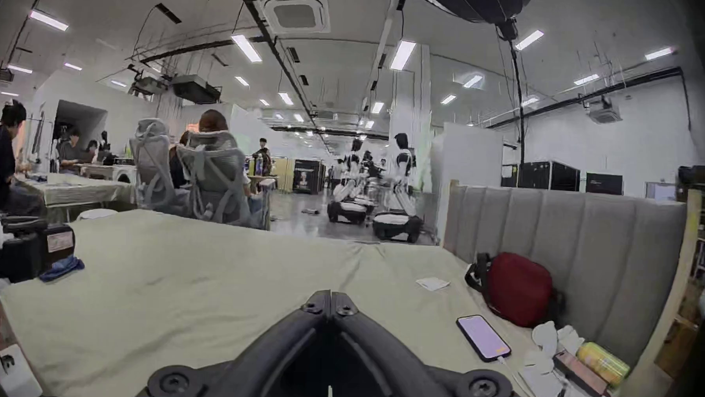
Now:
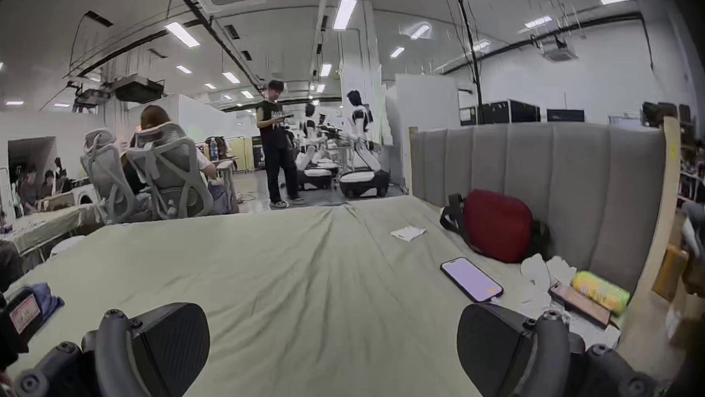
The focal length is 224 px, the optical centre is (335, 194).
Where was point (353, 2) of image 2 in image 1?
[412, 45]
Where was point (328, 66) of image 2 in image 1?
[380, 104]
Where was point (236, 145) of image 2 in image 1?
[279, 165]
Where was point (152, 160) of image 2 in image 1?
[201, 162]
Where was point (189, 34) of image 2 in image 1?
[252, 49]
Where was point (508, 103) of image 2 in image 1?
[550, 164]
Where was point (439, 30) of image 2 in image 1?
[491, 81]
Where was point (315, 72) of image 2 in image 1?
[367, 108]
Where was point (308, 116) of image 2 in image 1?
[354, 150]
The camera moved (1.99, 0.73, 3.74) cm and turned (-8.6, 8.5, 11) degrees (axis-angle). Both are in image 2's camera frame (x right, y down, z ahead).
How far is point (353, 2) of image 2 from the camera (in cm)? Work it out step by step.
Same point in image 1: (412, 45)
Lens distortion: too large to triangulate
Depth ≈ 303.6 cm
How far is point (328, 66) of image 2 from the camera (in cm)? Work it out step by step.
Same point in image 1: (380, 104)
Lens distortion: too large to triangulate
Depth ≈ 646.2 cm
